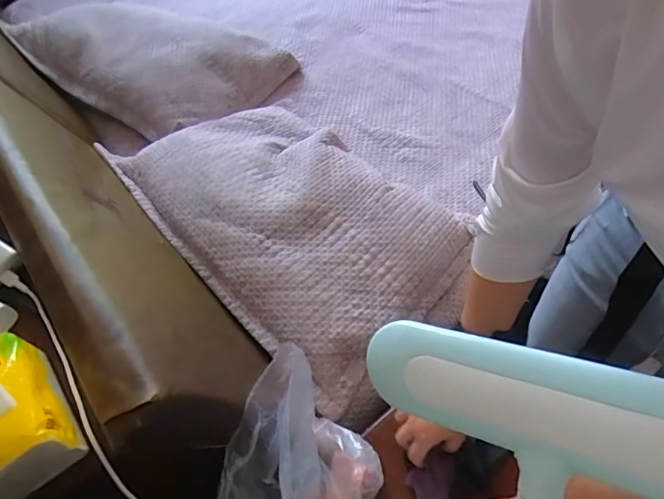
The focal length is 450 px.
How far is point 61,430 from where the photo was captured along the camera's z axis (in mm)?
369

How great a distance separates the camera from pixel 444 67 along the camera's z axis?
1.18 meters

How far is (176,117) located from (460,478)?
885 mm

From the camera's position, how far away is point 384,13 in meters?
1.31

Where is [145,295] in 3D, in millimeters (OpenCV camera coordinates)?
(-215, 53, 519)

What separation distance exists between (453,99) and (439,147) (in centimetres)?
16.9

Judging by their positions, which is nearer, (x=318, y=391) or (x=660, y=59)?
(x=660, y=59)

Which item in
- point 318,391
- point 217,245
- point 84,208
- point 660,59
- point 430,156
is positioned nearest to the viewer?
point 660,59

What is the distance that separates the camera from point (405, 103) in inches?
44.13

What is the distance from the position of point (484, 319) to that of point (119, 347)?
0.36m

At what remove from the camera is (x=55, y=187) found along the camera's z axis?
0.58 meters

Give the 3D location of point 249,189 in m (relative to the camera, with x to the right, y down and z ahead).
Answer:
(-0.146, -0.105, 0.794)

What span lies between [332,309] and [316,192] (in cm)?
20.9

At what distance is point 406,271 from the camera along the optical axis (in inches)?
29.26

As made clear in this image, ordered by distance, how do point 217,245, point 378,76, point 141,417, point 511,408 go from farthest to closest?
point 378,76 → point 217,245 → point 141,417 → point 511,408

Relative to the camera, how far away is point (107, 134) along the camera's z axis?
40.14 inches

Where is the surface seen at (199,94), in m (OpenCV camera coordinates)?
(-0.305, -0.357, 1.038)

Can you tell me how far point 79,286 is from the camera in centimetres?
46.0

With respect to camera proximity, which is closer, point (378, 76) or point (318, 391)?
point (318, 391)

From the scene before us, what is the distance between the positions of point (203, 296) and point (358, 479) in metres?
0.35

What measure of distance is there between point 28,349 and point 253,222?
399mm

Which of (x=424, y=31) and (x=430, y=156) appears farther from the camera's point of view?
(x=424, y=31)

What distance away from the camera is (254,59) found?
1.10 metres
